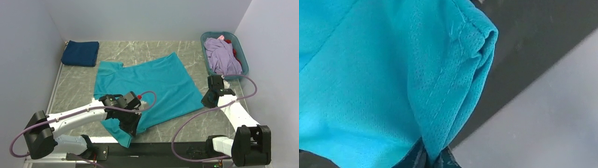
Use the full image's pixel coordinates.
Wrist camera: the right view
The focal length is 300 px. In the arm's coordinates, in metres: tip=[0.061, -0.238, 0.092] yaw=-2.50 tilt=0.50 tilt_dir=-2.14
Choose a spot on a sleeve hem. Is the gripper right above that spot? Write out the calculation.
Sleeve hem: pixel (453, 78)
Spot straight below the gripper: (407, 102)
Offset right in the picture ≈ 0.012 m
Offset up in the picture ≈ 0.037 m
Picture right, in the arm's axes = (cos(yaw), sin(yaw)) = (cos(-2.50), sin(-2.50)) = (-0.801, -0.598)
Picture up, in the arm's axes = (-sin(yaw), cos(yaw)) = (0.598, -0.801)
Move = offset right × picture right + offset up × picture up = 0.012 × (-0.801, -0.598) + 0.037 × (0.598, -0.801) = (0.013, -0.037) m
Target = tip + move = (0.061, -0.238) + (0.013, -0.037) = (0.074, -0.275) m
Length of the move = √(0.013² + (-0.037)²) = 0.039 m
Lined up (within 0.02 m)? 0.039 ≥ 0.02, so no
